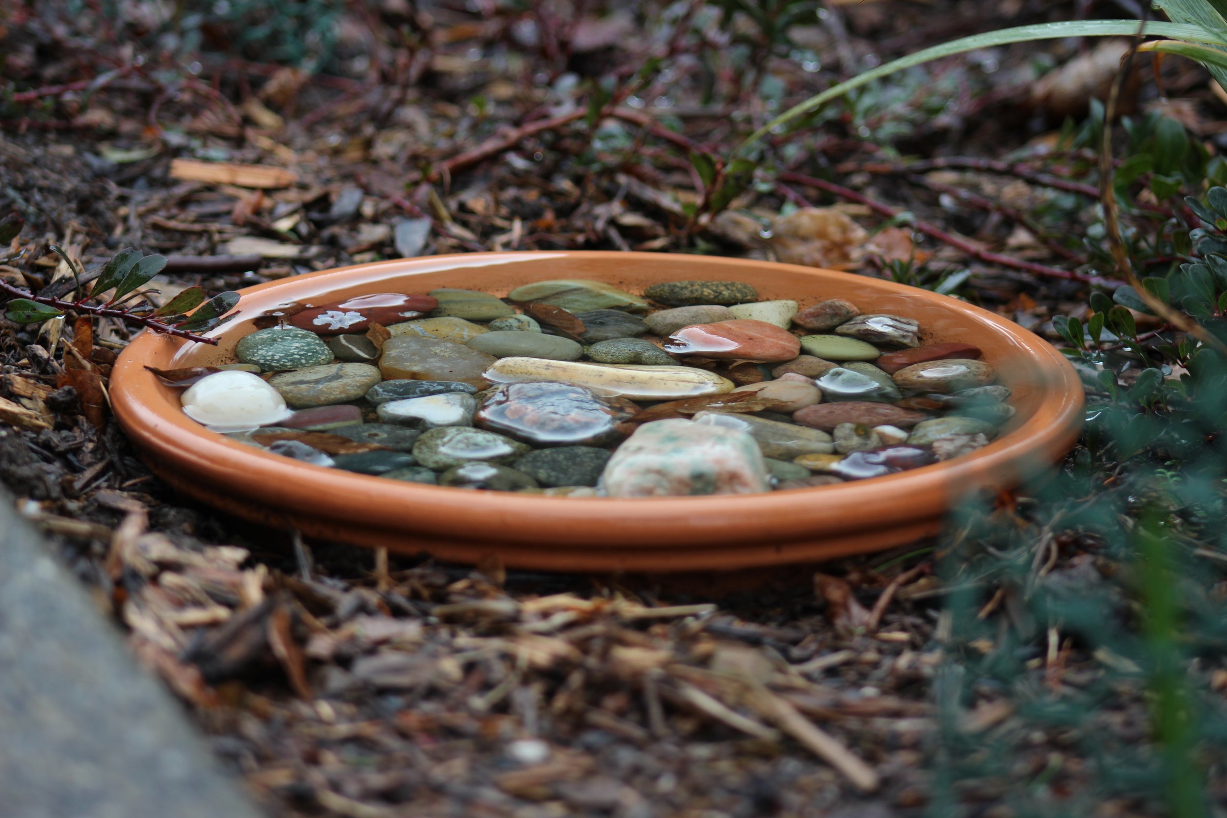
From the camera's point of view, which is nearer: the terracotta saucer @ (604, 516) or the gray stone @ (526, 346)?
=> the terracotta saucer
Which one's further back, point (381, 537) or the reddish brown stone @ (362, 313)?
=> the reddish brown stone @ (362, 313)
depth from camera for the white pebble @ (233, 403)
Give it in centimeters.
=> 47.5 centimeters
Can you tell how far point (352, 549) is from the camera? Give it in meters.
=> 0.428 meters
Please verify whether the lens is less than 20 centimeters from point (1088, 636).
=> no
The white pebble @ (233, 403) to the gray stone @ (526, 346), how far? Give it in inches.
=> 4.9 inches
